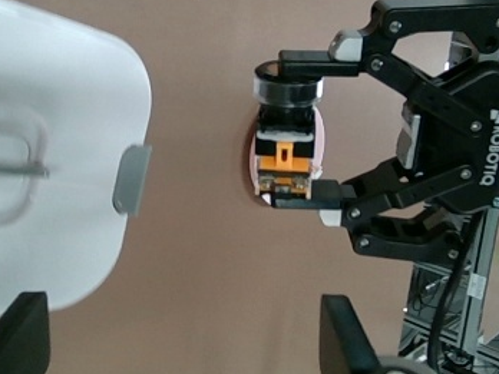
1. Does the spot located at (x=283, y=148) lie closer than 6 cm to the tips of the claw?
no
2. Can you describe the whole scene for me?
A black robotic gripper reaches in from the right over a plain brown surface, with a small black and orange device between its fingers. On the left is a white, rounded plastic container or lid with a grey tab. Two dark gripper fingertips show at the bottom, and a metal frame with cables is visible at the lower right.
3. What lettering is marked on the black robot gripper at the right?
ROBOTIQ
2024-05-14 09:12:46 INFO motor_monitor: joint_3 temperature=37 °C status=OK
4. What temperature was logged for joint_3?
37 °C
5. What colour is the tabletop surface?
Brownish tan
